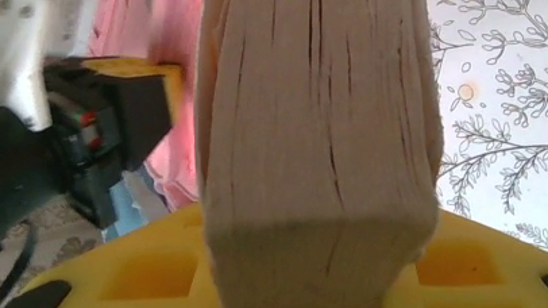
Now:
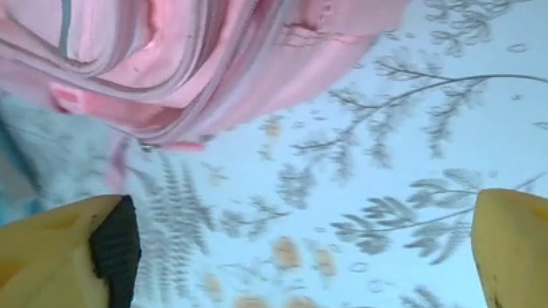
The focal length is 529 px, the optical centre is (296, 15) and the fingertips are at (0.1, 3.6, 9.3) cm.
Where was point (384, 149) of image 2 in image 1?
[464, 201]
